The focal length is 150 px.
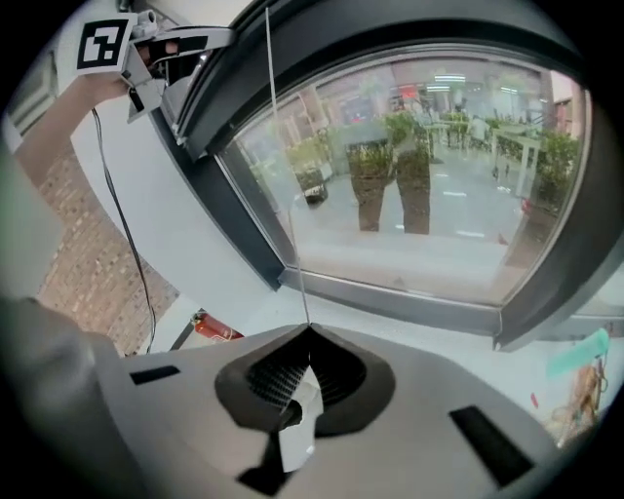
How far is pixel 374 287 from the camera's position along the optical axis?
483 mm

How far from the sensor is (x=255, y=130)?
0.990 ft

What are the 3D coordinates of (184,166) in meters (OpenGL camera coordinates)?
(-0.371, 0.253, -0.321)

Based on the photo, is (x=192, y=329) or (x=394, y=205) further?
(x=192, y=329)

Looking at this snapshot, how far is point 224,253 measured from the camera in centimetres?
50.2

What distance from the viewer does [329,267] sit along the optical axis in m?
0.579

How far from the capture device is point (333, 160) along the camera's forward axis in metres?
0.297

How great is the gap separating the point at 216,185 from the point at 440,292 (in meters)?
0.806

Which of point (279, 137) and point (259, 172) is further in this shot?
point (259, 172)

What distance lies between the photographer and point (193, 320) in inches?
26.44

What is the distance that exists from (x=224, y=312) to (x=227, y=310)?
1.4 cm

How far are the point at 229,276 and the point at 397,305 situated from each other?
0.612 meters

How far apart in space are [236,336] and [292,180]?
3.208 feet

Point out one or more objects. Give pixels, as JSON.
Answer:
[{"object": "cord", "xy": [123, 220]}]

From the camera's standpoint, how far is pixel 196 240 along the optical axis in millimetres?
414

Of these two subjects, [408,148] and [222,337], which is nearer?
[408,148]

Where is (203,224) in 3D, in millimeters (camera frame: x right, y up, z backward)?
(-358, 90, -427)

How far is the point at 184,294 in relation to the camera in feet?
1.278
